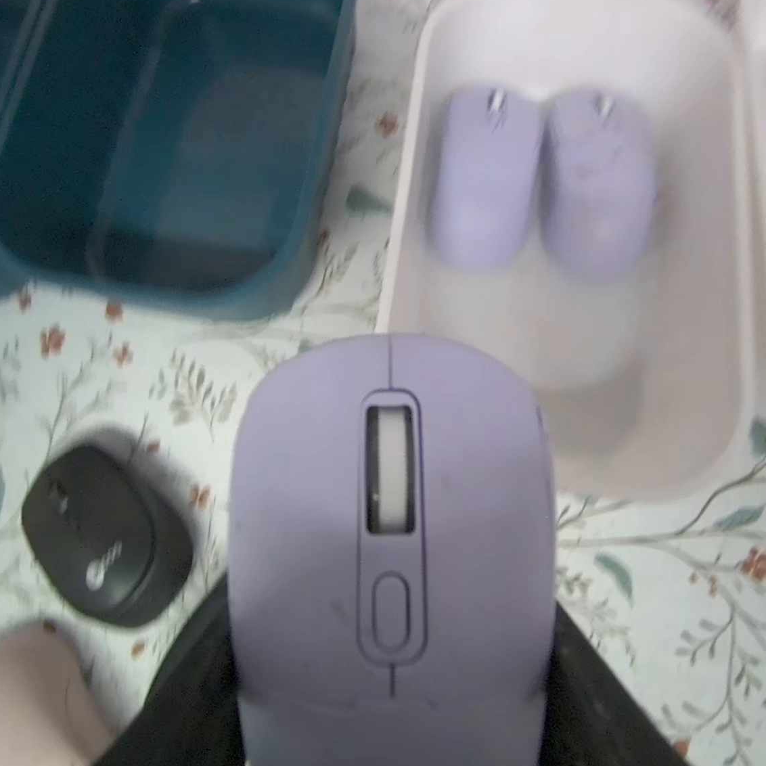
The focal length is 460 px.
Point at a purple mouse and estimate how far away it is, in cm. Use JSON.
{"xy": [598, 178], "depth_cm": 25.8}
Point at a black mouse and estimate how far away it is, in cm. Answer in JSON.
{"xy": [111, 545], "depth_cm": 22.2}
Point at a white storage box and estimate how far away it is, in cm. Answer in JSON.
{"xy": [635, 353], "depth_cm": 26.6}
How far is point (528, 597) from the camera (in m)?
0.07
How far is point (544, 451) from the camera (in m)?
0.07
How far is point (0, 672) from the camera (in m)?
0.22
